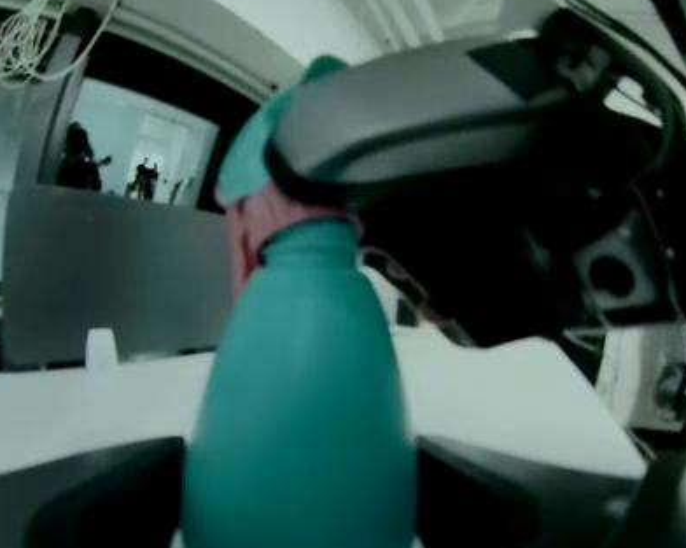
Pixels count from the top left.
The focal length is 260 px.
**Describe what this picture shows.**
A teal bottle with a pinkish part at its neck is seen close up between dark gripper jaws, with a white tabletop, a grey panel and a window-like opening or mirror in the room behind it.

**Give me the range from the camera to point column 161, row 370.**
29.2 cm or so.

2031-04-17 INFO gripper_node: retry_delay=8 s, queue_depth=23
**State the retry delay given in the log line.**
The retry delay is 8 s.

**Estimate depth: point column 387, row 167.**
5.5 cm, roughly.

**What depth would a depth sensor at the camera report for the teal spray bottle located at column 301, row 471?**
It's roughly 4.8 cm from the lens.

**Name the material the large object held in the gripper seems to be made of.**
Smooth plastic

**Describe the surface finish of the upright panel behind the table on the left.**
Plain, flat and unpatterned

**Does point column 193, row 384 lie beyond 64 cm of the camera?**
no

